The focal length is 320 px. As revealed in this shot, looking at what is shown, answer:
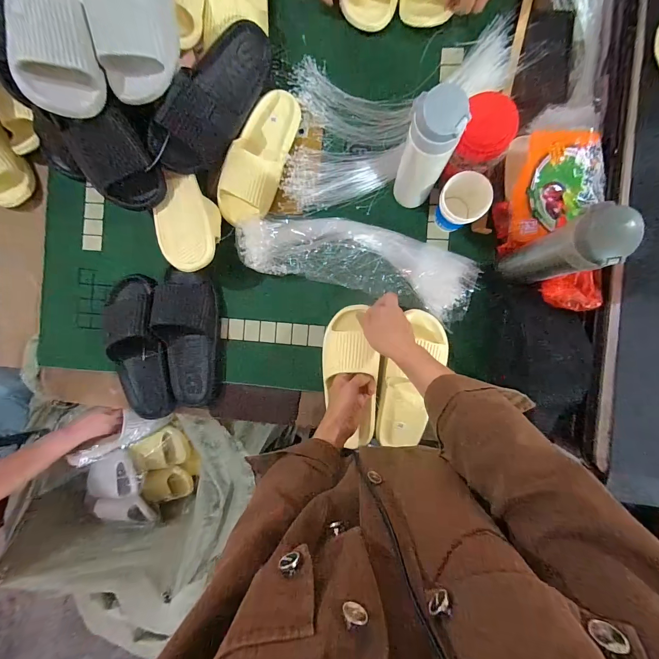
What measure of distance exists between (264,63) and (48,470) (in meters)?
0.99

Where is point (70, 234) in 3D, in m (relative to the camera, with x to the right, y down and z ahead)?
(-0.521, -0.191, 0.647)

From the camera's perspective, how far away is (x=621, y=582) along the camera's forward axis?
0.20 metres

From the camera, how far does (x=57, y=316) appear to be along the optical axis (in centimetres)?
66.6

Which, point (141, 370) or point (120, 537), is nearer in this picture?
point (141, 370)

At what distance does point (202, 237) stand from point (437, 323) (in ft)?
1.39

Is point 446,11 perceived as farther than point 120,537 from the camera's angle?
No

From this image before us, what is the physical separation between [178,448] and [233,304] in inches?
18.46

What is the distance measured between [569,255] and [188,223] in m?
0.55

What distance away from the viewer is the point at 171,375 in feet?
1.97

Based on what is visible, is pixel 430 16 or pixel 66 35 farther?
pixel 430 16

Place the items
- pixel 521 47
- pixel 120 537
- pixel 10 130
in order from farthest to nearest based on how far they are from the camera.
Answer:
1. pixel 120 537
2. pixel 10 130
3. pixel 521 47

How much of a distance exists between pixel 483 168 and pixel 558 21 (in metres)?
0.31

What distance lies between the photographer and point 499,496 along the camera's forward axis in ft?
0.91

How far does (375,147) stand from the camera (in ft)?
1.94

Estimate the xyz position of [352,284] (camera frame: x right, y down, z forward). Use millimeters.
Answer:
(43, -84, 601)

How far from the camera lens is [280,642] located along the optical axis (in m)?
0.18

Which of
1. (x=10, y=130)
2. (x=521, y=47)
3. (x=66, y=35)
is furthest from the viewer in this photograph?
(x=10, y=130)

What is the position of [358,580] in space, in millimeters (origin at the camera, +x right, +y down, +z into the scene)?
(21, 179, 229)

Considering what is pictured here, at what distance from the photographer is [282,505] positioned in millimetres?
328

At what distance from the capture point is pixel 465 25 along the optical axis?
574 millimetres

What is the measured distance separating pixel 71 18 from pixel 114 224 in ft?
1.00

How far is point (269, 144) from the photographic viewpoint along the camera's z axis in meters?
0.59
